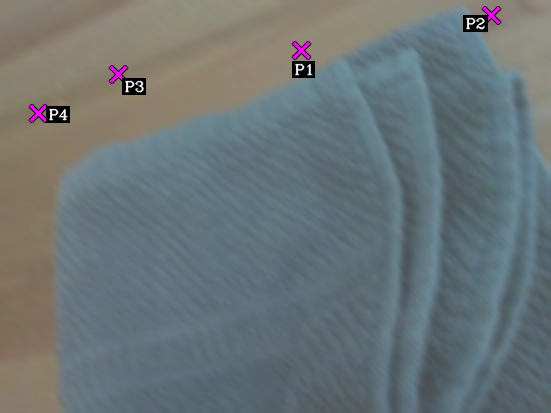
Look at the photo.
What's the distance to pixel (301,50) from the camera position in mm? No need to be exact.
275 mm
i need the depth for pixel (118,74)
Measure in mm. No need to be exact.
322 mm
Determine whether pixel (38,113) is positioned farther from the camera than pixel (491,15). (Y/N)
Y
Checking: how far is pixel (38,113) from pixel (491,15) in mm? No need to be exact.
257 mm
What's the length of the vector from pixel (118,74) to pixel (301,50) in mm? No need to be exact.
114 mm
